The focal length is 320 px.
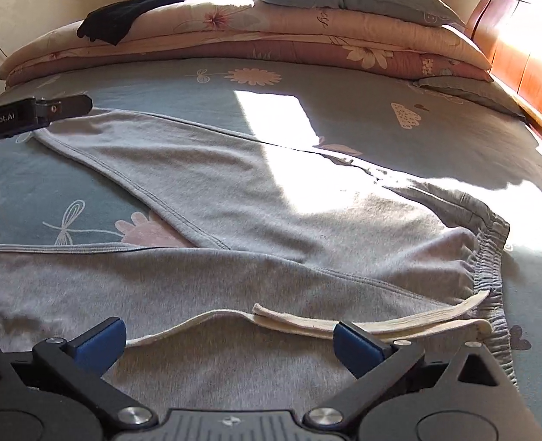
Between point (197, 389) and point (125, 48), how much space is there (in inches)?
43.86

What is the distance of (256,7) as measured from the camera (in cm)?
86.1

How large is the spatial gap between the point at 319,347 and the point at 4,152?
0.759m

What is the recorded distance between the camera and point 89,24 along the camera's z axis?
2.695 feet

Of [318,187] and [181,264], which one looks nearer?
[181,264]

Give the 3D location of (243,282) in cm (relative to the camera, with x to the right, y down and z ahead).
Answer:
(-2.7, 6.2, 31.6)

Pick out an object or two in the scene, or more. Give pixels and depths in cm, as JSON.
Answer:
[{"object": "grey trousers", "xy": [285, 218], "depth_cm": 40.9}, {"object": "bed sheet", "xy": [329, 82], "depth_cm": 80.5}]

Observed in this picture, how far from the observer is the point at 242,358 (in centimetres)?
26.8

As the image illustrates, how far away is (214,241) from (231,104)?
0.406 meters

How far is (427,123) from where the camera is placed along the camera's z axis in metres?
0.664

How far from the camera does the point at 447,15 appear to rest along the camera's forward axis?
78.7 cm

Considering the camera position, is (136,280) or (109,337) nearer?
(109,337)

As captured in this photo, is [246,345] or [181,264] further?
[181,264]

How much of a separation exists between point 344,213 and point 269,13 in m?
0.783

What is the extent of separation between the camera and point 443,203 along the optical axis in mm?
421

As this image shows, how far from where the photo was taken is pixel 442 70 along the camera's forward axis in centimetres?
87.8

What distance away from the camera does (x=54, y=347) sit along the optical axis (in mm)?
71

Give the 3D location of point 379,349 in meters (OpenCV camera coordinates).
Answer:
(0.039, 0.044, 0.102)
